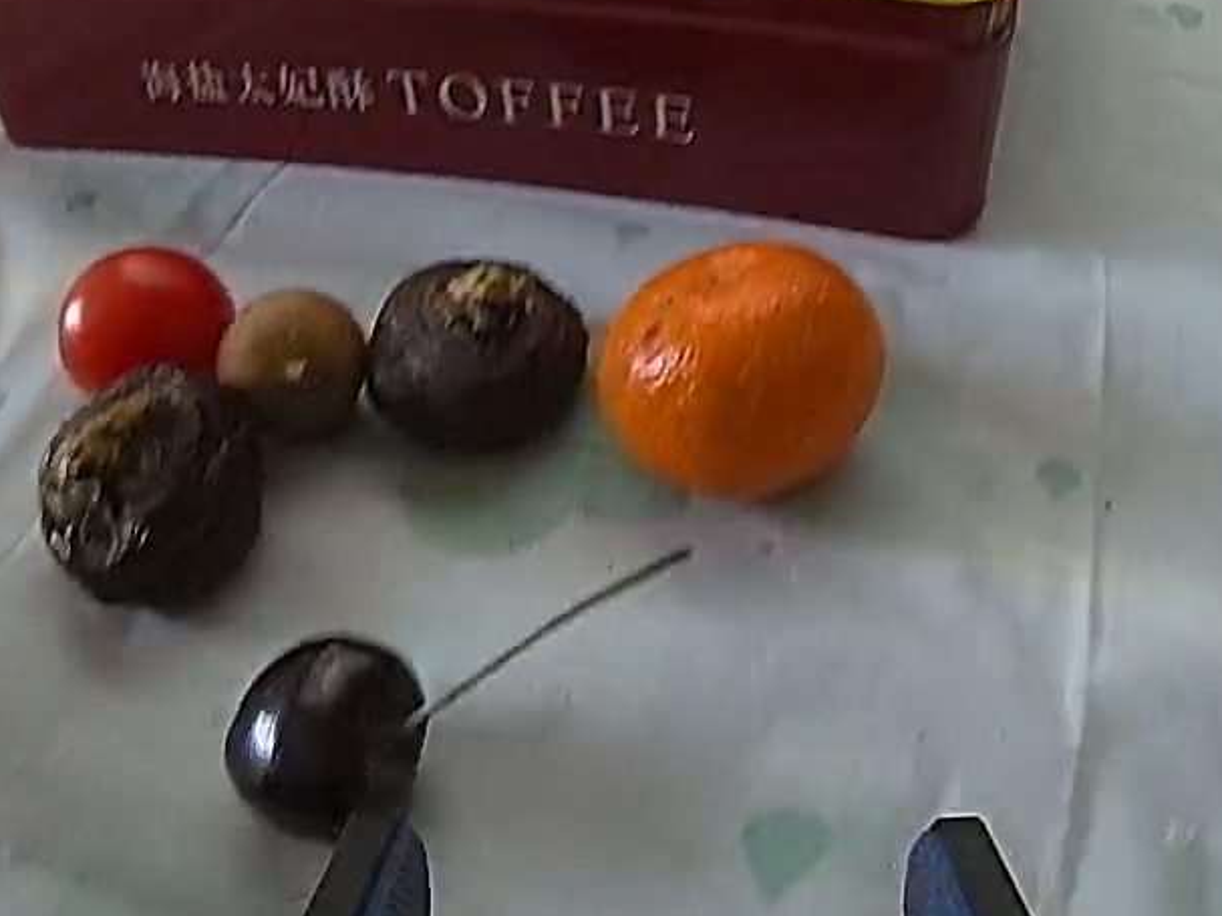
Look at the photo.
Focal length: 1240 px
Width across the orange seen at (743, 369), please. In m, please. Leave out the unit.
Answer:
0.041
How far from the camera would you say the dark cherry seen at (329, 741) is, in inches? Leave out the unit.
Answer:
5.8
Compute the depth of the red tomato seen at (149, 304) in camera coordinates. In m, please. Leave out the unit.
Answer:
0.191
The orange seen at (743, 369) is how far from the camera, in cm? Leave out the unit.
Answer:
17.0
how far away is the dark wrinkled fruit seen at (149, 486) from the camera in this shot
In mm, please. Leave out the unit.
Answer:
170
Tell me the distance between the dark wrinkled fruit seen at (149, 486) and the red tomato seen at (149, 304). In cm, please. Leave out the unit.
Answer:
3.9
